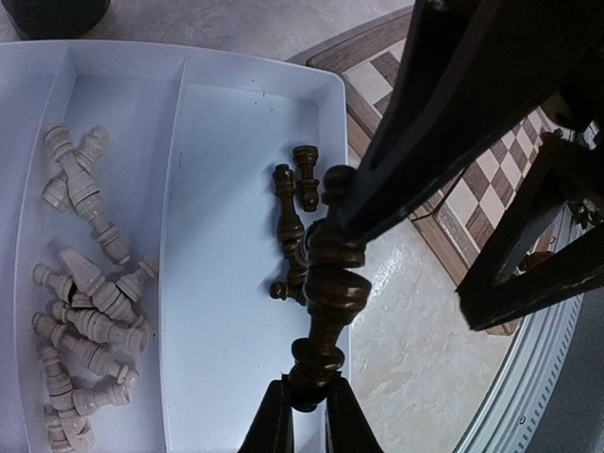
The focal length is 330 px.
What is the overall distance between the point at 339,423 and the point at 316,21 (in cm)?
30.2

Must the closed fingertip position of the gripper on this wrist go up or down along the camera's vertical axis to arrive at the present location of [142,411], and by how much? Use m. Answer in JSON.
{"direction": "down", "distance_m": 0.058}

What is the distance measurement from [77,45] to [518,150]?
15.76 inches

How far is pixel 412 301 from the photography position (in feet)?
0.800

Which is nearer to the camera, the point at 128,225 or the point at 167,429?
the point at 167,429

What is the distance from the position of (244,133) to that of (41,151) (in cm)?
13.0

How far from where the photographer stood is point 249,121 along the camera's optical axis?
0.217 meters

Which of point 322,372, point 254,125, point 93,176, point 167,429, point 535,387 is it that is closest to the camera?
point 322,372

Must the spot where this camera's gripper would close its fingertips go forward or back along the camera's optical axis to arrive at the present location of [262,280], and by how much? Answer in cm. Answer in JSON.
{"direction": "forward", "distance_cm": 10.7}

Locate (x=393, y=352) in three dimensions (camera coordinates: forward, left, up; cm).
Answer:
(23.0, -6.7, -9.3)

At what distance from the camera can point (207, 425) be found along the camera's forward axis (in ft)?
0.566

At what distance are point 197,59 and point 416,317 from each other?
24.0 cm

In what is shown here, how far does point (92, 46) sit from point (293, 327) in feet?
0.717

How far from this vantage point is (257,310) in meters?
0.197

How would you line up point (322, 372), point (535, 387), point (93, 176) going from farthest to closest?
1. point (535, 387)
2. point (93, 176)
3. point (322, 372)

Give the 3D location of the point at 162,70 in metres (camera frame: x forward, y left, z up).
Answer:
(0.189, 0.092, 0.102)

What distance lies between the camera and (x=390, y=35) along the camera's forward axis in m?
0.258

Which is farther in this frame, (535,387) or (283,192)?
(535,387)

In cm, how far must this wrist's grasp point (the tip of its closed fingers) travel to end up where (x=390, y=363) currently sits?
15.6

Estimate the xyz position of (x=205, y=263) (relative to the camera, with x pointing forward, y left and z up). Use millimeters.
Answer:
(191, 58, -22)

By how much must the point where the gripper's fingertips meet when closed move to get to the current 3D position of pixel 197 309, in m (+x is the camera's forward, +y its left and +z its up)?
(0.090, 0.063, 0.003)

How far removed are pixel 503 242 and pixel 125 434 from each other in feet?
0.705

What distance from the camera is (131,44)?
16.2 cm

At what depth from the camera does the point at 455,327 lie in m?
0.257

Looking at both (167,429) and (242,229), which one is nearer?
(167,429)

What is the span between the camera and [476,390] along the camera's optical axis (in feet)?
0.839

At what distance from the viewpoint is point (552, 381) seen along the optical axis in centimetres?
30.3
